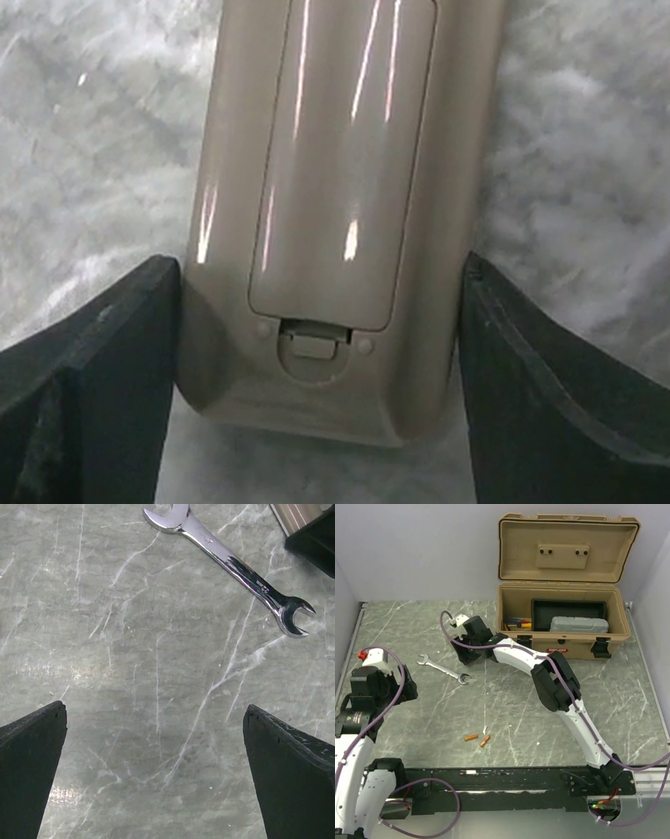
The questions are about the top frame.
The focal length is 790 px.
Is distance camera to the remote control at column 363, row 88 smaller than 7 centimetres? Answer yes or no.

no

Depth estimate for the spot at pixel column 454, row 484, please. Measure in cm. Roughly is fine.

about 16 centimetres

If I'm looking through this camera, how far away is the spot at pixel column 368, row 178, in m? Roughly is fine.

about 0.13 metres

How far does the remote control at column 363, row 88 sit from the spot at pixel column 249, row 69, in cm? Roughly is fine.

about 2 centimetres

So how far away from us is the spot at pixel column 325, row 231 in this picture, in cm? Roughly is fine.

about 13 centimetres

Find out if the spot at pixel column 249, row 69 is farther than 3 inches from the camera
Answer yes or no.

yes

